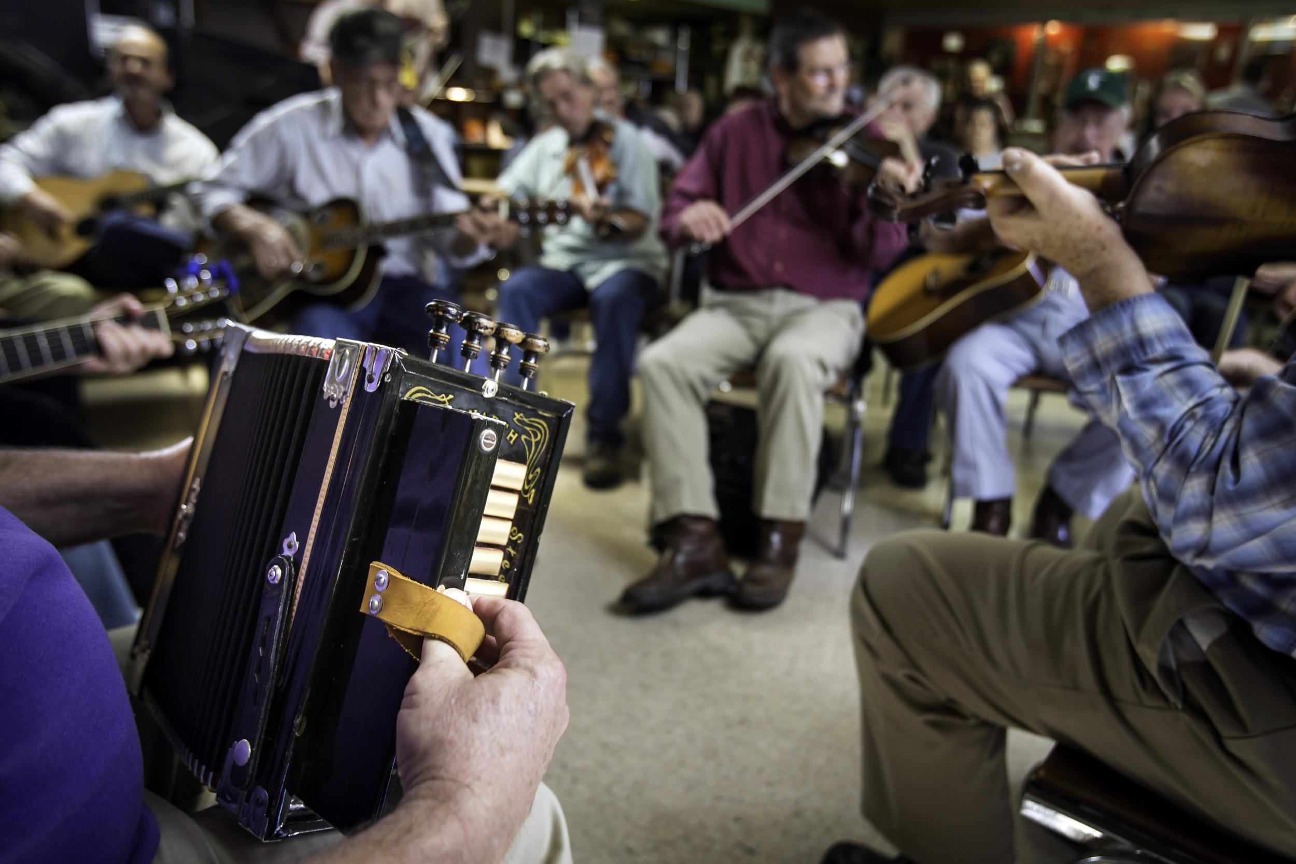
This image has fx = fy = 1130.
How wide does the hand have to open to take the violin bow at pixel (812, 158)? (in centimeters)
About 2.5 centimeters across.
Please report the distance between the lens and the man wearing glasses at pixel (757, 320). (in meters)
The man wearing glasses at pixel (757, 320) sits about 2.601 meters away.
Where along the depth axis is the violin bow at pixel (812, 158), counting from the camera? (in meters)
2.546 meters.
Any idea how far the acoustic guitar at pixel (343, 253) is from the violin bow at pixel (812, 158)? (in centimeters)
About 111.6 centimeters, straight-line.
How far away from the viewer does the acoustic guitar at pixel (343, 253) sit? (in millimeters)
Maybe 2673 millimeters.
